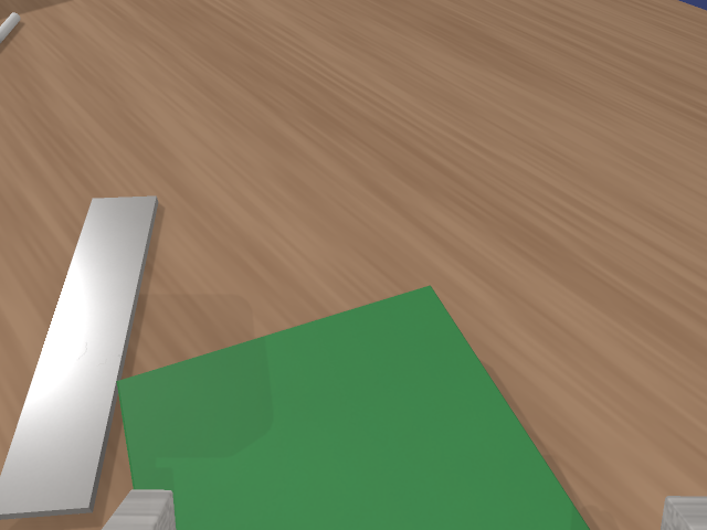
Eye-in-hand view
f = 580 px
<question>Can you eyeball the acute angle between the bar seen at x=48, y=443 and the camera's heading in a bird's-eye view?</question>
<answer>6 degrees</answer>
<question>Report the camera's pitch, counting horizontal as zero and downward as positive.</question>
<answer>47 degrees</answer>
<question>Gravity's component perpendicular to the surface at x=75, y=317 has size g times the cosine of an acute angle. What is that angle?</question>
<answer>0 degrees</answer>
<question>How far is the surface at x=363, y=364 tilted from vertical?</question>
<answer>90 degrees</answer>
